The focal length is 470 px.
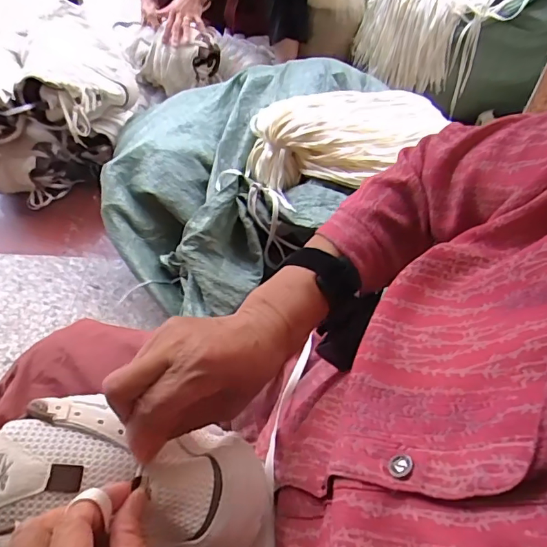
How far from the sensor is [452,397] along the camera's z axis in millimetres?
245

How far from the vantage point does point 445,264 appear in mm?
304

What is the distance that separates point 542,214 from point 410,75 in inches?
42.13

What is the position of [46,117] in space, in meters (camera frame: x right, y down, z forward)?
(-0.475, -0.327, 0.990)

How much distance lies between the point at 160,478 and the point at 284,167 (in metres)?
0.636

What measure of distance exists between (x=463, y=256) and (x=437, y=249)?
0.055 feet

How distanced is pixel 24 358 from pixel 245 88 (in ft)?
2.177

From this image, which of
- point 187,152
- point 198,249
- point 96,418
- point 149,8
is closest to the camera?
point 96,418

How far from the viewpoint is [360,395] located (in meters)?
0.279

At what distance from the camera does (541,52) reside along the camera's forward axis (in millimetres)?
1100

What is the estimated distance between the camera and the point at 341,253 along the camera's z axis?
1.224 feet

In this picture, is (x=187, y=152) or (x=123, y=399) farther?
(x=187, y=152)

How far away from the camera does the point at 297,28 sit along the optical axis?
4.258 feet

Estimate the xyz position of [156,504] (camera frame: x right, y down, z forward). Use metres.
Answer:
(-0.074, 0.147, 0.313)

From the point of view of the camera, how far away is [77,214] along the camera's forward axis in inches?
44.05

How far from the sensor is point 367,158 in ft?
2.602

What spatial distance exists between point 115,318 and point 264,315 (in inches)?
27.30

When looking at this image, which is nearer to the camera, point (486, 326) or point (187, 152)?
point (486, 326)

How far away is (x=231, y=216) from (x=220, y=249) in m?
0.063

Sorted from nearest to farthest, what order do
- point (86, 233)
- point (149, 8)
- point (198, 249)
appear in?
point (198, 249) → point (86, 233) → point (149, 8)

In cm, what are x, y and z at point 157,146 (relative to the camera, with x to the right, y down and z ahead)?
(-22.7, -25.0, 91.8)

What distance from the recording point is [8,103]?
0.961m

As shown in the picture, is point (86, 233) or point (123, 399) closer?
point (123, 399)
